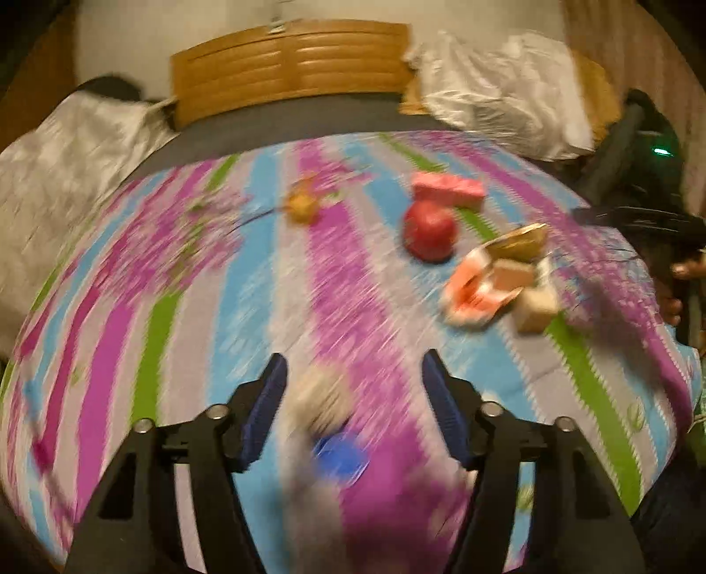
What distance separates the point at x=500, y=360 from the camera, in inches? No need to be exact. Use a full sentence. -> The range from the camera to the point at x=500, y=360 is 9 inches.
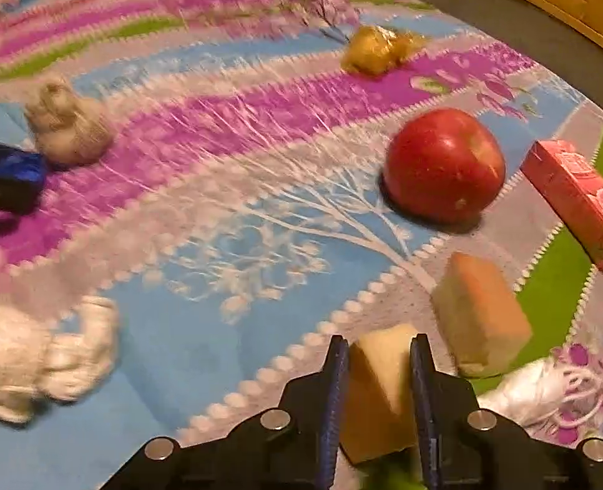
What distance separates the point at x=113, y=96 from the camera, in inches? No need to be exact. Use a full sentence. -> The range from the camera to the point at x=113, y=96 is 10 inches.
